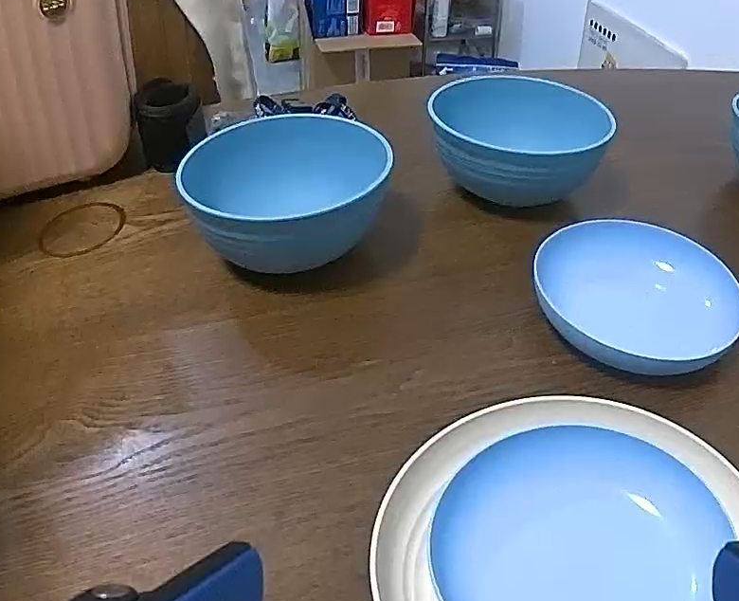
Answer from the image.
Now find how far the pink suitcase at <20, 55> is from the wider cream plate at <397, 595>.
20.2 inches

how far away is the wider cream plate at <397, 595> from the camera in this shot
11.8 inches

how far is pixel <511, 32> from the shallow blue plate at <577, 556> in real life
83.4 inches

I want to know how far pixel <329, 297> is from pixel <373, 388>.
3.6 inches

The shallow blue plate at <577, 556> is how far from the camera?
12.5 inches

